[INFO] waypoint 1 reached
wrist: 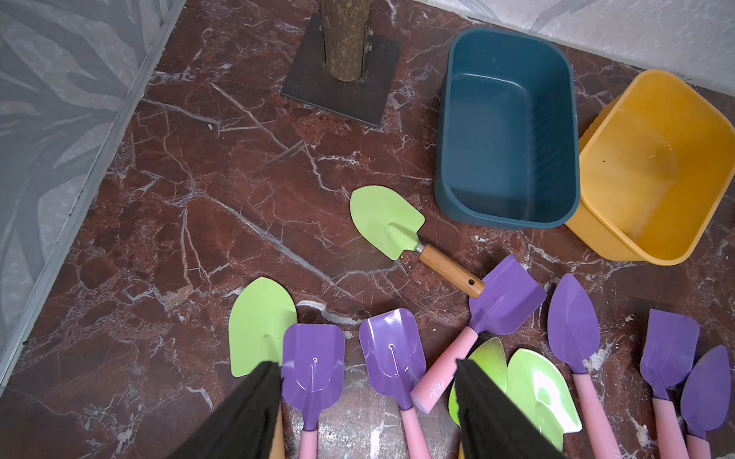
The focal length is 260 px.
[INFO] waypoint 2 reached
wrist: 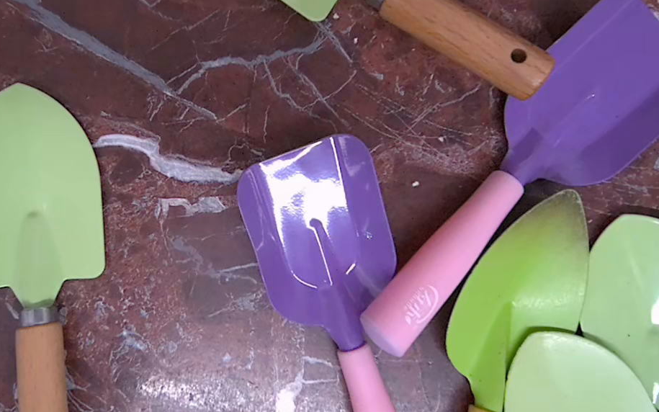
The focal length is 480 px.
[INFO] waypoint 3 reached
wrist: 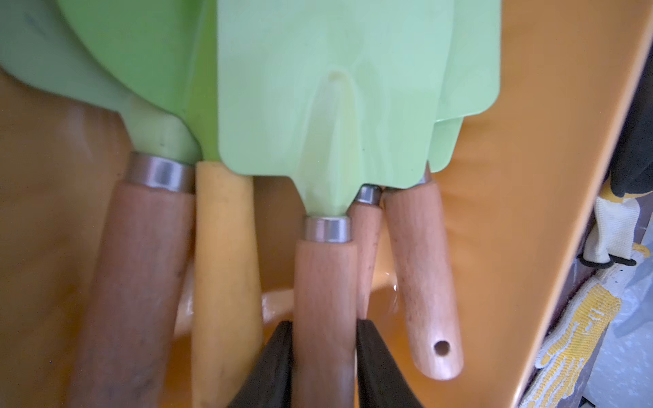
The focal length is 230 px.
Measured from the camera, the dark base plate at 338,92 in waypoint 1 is 368 mm away.
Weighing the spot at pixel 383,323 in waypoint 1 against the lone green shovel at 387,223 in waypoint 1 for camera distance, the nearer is the spot at pixel 383,323 in waypoint 1.
